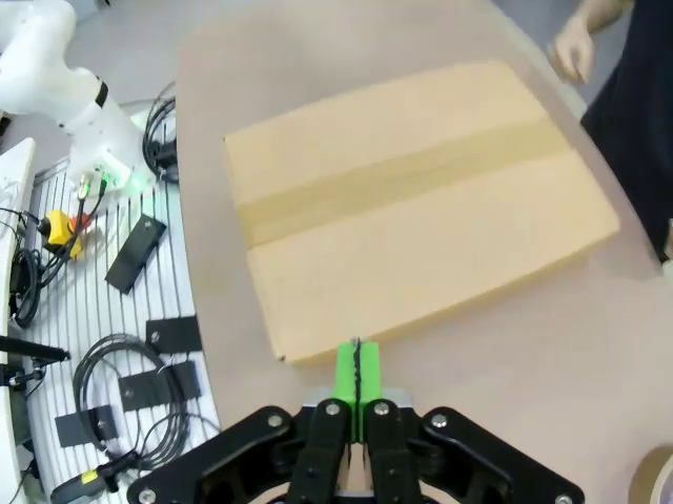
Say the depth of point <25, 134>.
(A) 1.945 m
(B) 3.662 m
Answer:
(A)
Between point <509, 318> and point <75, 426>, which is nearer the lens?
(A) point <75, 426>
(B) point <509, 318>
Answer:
(B)
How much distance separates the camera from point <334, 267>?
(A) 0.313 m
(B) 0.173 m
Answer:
(A)
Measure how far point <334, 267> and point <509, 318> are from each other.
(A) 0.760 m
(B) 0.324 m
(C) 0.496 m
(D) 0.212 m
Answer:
(D)
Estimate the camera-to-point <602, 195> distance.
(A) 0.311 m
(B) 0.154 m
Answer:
(A)
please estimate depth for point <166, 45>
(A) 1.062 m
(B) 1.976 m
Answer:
(B)
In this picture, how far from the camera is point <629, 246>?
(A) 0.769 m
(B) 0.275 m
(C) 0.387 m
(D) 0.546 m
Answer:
(C)
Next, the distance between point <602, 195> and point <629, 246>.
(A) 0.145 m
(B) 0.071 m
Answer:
(A)
